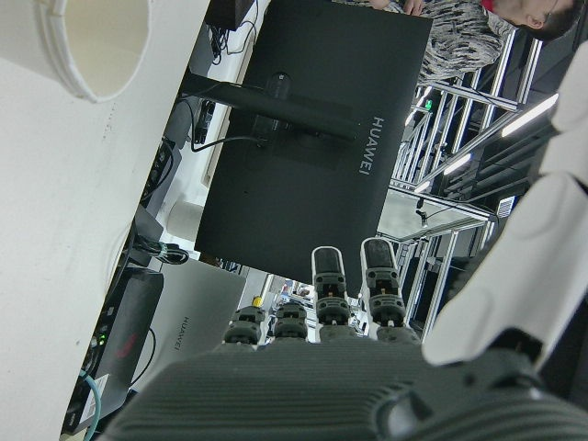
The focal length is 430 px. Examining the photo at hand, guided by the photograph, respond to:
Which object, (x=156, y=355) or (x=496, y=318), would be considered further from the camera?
(x=156, y=355)

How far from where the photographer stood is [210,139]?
1014 mm

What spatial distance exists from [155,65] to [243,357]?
1.633ft

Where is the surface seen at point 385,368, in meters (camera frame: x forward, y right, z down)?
(0.093, 0.020, 0.032)

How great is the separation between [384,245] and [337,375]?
15.6cm

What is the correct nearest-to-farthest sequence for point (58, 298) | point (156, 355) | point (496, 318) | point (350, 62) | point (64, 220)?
1. point (496, 318)
2. point (64, 220)
3. point (58, 298)
4. point (350, 62)
5. point (156, 355)

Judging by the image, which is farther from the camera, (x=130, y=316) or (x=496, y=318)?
(x=130, y=316)

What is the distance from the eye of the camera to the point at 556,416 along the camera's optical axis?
70 mm

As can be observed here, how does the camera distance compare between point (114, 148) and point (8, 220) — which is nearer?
point (8, 220)

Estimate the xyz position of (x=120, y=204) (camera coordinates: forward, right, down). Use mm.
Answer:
(536, -219, -24)

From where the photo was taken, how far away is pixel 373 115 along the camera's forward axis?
2.499ft

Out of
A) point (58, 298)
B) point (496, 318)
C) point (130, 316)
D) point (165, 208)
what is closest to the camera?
point (496, 318)

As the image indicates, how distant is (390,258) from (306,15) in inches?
28.48

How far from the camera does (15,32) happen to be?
20.7 cm

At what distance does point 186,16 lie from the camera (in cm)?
55.4

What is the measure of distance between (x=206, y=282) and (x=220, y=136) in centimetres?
37.6

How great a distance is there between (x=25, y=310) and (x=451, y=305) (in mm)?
444

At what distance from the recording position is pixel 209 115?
91.8 centimetres

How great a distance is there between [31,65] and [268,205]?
557 millimetres

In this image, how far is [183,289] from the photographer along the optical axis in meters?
0.91

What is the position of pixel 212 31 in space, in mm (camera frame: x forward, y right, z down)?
(801, -155, -361)

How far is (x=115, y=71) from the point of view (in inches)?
10.09

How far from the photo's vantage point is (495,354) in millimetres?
78
